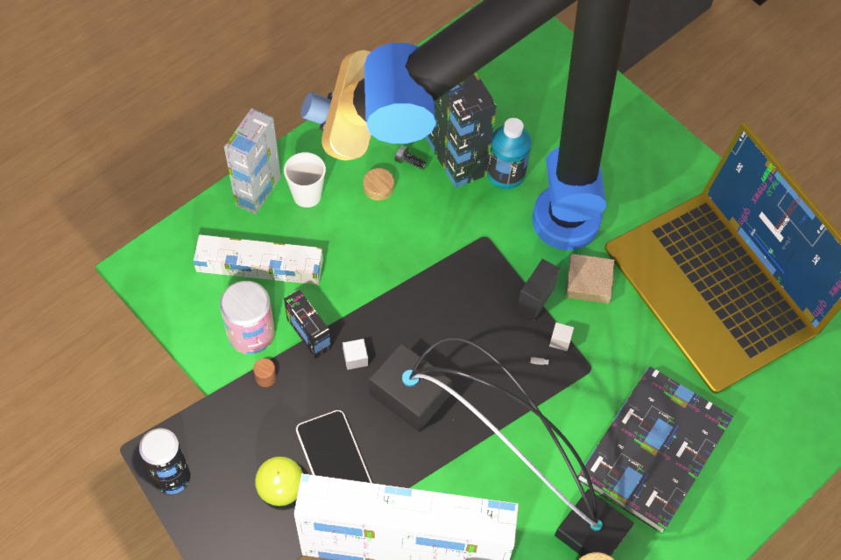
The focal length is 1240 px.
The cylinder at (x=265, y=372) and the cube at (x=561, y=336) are forty-six centimetres apart.
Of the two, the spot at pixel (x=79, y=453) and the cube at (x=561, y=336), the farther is the spot at pixel (x=79, y=453).
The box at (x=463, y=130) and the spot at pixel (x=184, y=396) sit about ninety-five centimetres from each other.
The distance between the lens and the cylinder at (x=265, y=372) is one hundred eighty-five centimetres.
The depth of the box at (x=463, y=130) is one hundred ninety-two centimetres.
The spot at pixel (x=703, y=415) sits one hundred eighty-six centimetres from the camera.
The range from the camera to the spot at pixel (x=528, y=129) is two hundred thirteen centimetres.
